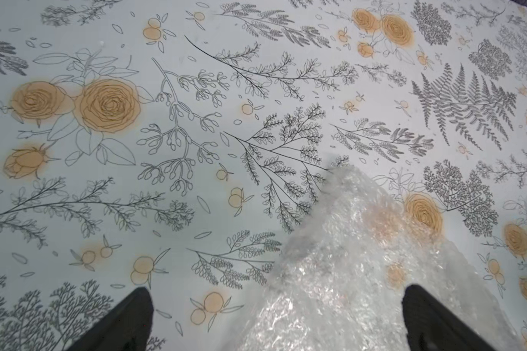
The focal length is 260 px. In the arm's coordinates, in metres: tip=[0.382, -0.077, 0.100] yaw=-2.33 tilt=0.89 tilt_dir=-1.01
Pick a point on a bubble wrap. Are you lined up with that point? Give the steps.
Bubble wrap: pixel (323, 330)
Spot straight below the gripper: (238, 283)
Gap right in the picture ~ 0.057 m
Gap up in the picture ~ -0.028 m
Picture right, in the arm's axes = (cos(yaw), sin(yaw)) = (cos(-2.33), sin(-2.33)) = (-0.688, -0.725)
Picture up, in the arm's axes = (-sin(yaw), cos(yaw)) = (0.725, -0.688)
Move = gap right * picture right + gap up * picture up = 0.057 * (-0.688, -0.725) + (-0.028) * (0.725, -0.688) = (-0.060, -0.022) m
New position = tip + move = (0.382, -0.077) + (-0.060, -0.022) = (0.322, -0.099) m
Length of the move = sqrt((-0.060)**2 + (-0.022)**2) = 0.064 m
Lined up (within 0.02 m)? 0.064 >= 0.02, so no
